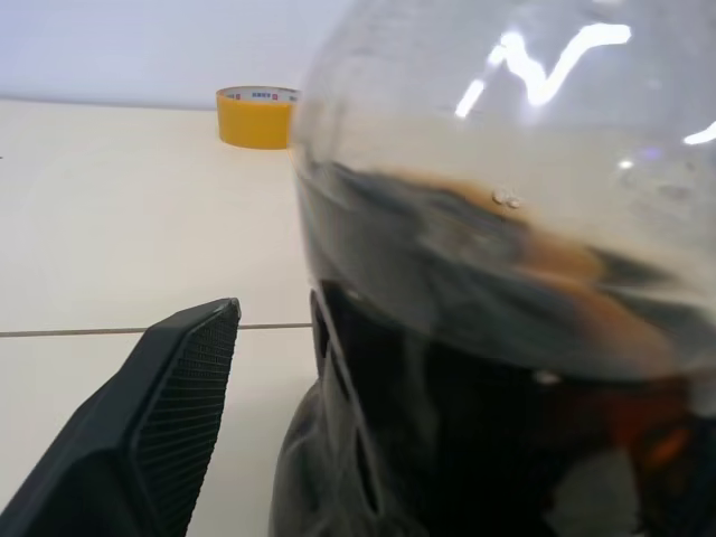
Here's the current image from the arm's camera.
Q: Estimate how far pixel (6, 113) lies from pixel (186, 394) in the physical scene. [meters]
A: 0.479 meters.
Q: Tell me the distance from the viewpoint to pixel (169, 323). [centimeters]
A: 8.0 centimeters.
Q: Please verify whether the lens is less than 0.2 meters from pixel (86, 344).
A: Yes.
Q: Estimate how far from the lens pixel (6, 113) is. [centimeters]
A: 40.3 centimeters.
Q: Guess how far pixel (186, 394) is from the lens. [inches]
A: 2.8 inches.
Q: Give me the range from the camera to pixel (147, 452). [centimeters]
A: 6.1 centimeters.
